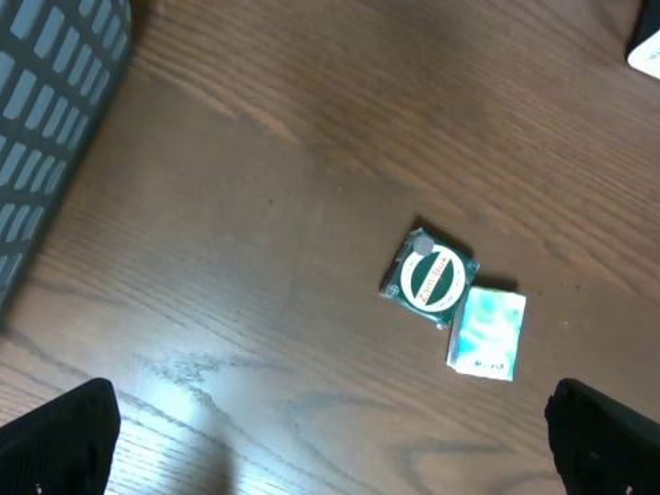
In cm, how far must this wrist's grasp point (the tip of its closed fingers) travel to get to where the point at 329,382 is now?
30.7

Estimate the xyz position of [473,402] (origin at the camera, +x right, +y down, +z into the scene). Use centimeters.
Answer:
(13.1, 14.1, 40.6)

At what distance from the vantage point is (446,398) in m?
0.402

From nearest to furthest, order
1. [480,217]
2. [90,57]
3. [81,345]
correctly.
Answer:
[90,57], [81,345], [480,217]

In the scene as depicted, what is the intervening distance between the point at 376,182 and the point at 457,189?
0.075 meters

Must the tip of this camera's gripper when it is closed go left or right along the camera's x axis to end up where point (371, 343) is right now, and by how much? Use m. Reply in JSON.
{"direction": "right", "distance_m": 0.038}

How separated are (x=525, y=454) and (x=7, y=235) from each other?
17.98 inches

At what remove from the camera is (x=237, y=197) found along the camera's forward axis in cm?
38.3

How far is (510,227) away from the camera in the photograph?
412mm

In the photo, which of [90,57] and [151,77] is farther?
[151,77]

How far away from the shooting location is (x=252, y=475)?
382mm

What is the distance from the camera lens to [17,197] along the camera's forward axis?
277mm

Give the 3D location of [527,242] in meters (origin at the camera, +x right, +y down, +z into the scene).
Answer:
(0.183, -0.005, 0.414)

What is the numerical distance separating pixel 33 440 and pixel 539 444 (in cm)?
44.5

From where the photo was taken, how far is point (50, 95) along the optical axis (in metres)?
0.260

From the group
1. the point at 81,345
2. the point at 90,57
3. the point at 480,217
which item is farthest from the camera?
the point at 480,217

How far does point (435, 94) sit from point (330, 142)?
0.350ft

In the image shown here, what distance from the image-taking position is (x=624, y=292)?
424 mm

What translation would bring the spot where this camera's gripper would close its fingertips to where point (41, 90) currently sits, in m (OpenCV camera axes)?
(-0.161, -0.123, 0.154)

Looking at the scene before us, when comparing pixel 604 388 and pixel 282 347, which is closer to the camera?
pixel 282 347

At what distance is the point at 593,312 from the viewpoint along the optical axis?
1.379 feet

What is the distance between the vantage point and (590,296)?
42.0 centimetres

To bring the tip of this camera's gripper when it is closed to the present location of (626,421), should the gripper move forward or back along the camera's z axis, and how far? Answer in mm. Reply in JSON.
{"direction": "back", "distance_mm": 22}

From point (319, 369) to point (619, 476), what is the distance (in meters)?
0.331

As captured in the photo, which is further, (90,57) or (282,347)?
(282,347)

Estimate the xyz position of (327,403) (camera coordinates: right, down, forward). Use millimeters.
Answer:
(-2, 137, 390)

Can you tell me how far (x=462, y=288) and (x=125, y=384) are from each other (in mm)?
295
